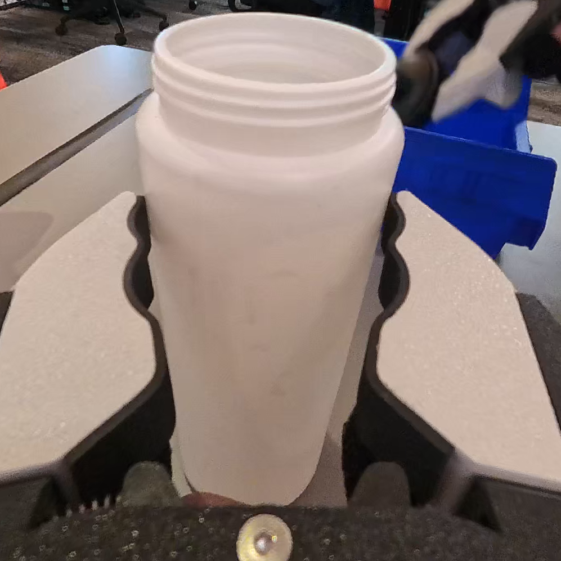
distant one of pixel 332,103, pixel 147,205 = pixel 147,205
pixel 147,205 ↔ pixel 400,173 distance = 25 cm
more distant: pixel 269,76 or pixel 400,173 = pixel 400,173
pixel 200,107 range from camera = 9 cm
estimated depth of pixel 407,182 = 33 cm
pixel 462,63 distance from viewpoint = 30 cm
